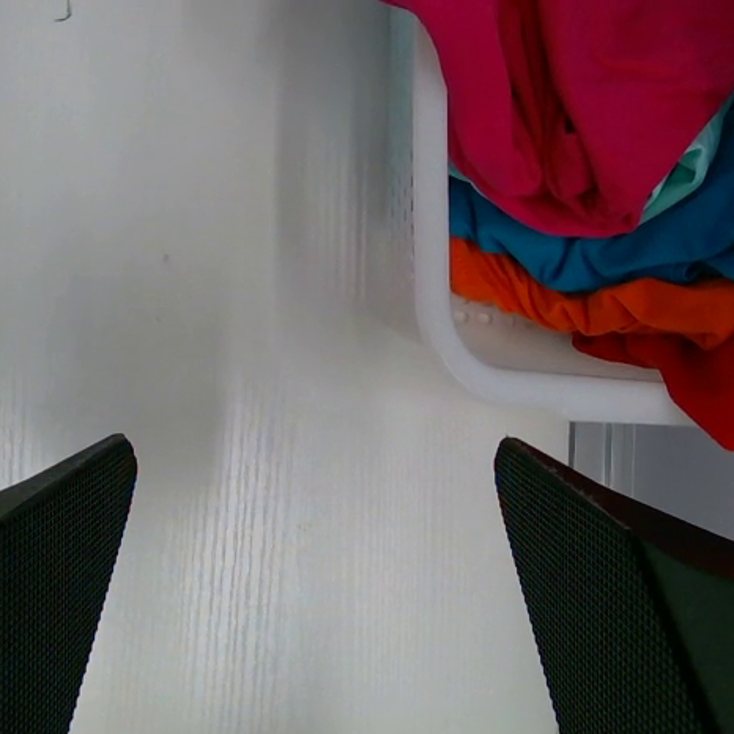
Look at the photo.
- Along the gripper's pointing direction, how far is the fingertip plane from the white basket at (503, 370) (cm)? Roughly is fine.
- 6cm
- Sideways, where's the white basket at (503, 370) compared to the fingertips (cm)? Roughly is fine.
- 7cm to the right
